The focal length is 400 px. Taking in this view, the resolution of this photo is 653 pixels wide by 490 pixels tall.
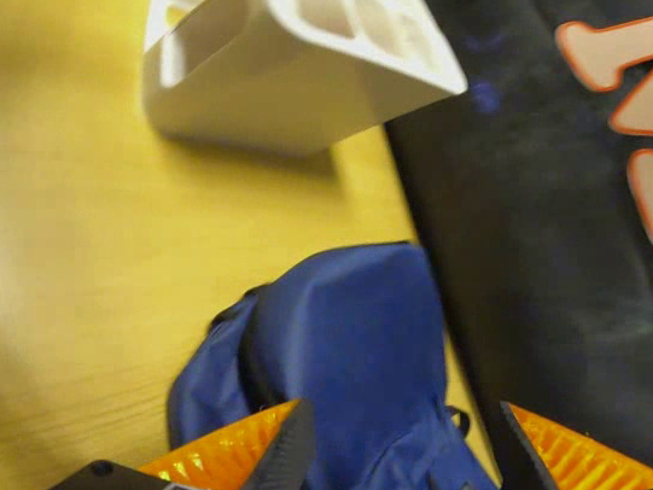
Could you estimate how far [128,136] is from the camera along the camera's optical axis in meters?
0.289

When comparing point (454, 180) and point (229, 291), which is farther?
point (454, 180)

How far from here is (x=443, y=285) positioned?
0.608 meters

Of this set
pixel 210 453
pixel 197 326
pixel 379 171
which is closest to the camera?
pixel 210 453

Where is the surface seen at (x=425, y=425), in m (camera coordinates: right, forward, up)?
(0.094, 0.357, -0.217)

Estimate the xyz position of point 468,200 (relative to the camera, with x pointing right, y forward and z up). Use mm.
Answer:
(217, 560, 78)

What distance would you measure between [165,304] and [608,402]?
58.5 cm

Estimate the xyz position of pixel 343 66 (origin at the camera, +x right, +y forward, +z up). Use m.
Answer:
(0.006, 0.270, 0.155)

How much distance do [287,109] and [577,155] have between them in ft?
1.272

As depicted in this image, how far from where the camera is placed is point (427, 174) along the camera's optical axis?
60.1 cm

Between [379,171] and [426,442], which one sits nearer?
[426,442]

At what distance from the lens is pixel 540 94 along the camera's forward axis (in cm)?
45.6

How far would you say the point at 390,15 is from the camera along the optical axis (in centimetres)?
34.4

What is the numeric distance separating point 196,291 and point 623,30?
677 millimetres

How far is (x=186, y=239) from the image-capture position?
12.36 inches

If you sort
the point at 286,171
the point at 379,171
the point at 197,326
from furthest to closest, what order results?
the point at 379,171, the point at 286,171, the point at 197,326

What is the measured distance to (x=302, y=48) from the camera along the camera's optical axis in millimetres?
238

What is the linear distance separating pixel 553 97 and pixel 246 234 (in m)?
0.461

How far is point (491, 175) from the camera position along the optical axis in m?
0.528

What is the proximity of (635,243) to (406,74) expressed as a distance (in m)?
0.382

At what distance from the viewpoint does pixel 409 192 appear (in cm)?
62.6

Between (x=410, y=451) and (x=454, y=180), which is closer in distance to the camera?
(x=410, y=451)

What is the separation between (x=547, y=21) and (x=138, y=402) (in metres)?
0.738
